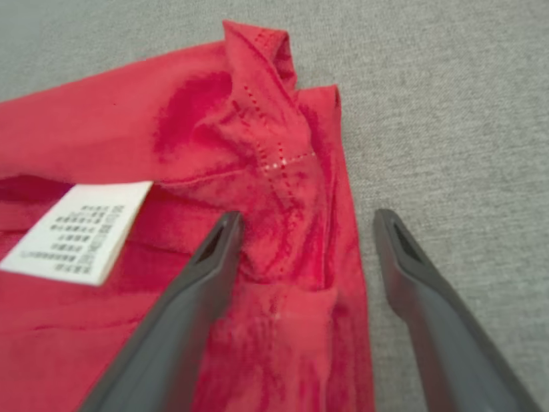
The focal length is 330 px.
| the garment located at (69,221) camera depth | 93 mm |
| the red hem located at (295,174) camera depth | 98 mm |
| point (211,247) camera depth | 91 mm |
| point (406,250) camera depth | 86 mm |
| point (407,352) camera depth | 84 mm |
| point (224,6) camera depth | 183 mm |
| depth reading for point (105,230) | 89 mm |
